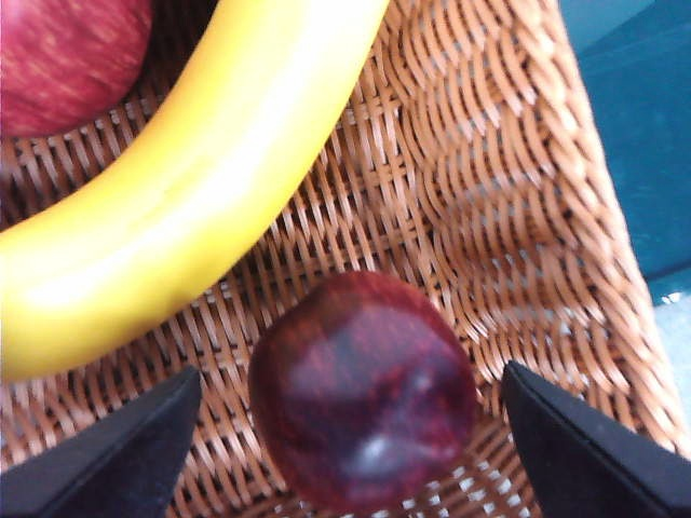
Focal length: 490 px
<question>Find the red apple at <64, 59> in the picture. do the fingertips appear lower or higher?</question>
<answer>Lower</answer>
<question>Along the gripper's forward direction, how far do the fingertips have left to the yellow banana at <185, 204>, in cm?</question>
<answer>1.7 cm</answer>
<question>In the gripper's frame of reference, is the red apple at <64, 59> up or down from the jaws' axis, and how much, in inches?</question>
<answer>Up: 2.9 in</answer>
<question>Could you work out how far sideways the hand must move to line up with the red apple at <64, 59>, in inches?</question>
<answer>Left: 2.7 in</answer>
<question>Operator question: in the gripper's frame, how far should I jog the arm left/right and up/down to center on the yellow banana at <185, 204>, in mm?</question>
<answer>Left: 44 mm, up: 40 mm</answer>
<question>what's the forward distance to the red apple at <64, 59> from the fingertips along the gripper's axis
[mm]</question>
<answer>18 mm</answer>
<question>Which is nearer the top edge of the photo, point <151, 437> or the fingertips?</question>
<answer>The fingertips</answer>
